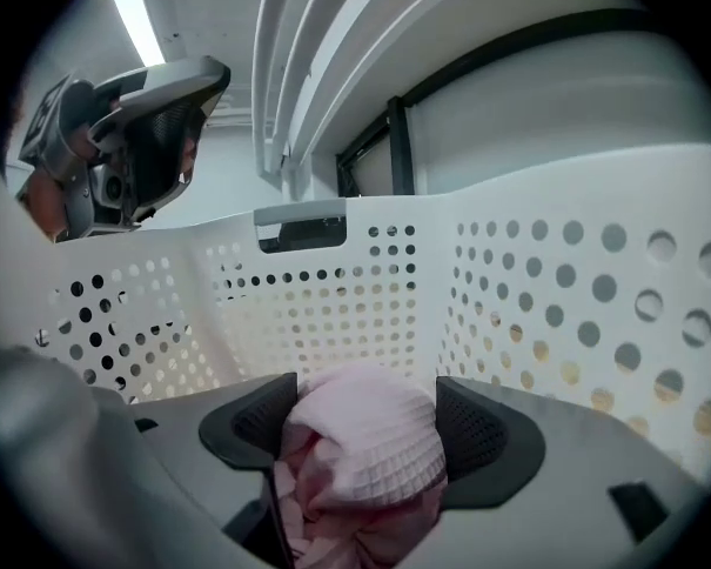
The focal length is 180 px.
depth reading for the spot at (x=364, y=148) = 121.8 centimetres.
camera depth of the spot at (x=410, y=162) = 87.9 centimetres.
the spot at (x=434, y=142) range from camera = 74.8 centimetres.
camera-to-spot at (x=348, y=146) distance = 138.6 centimetres.
distance the spot at (x=410, y=162) to the spot at (x=413, y=165) = 3.7 centimetres.
range the spot at (x=375, y=175) to the spot at (x=414, y=180) = 54.6 centimetres.
larger camera distance the spot at (x=375, y=175) or the spot at (x=414, y=180) = The spot at (x=375, y=175).
